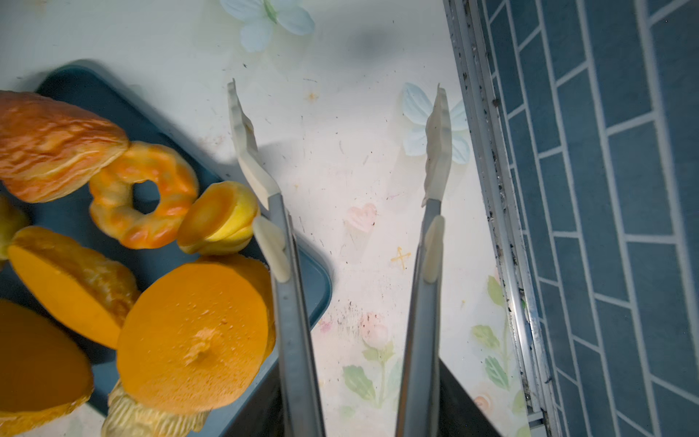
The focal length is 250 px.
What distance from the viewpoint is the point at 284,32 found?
0.295 meters

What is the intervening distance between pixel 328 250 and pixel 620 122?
11.78 inches

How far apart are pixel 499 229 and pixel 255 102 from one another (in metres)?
0.340

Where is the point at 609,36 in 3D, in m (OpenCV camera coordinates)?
(0.218, -0.155, 0.212)

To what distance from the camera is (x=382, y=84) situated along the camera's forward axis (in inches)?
12.01

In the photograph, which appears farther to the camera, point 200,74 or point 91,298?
point 200,74

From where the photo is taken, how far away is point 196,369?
7.95 inches

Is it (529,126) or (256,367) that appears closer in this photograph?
(256,367)

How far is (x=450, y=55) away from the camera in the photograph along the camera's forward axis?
310mm

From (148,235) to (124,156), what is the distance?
0.079m

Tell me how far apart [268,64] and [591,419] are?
578 mm

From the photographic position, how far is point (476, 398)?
31.8cm

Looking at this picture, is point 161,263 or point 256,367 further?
point 161,263

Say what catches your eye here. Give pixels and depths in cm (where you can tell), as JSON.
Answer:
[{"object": "thick round cake", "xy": [197, 337], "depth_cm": 20.3}, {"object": "ring doughnut", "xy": [144, 197]}]

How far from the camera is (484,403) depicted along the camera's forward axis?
0.319 meters

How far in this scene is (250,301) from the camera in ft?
0.693

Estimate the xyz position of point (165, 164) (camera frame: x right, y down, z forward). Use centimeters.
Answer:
(-19.9, -6.3, 25.7)

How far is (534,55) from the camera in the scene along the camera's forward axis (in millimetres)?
288
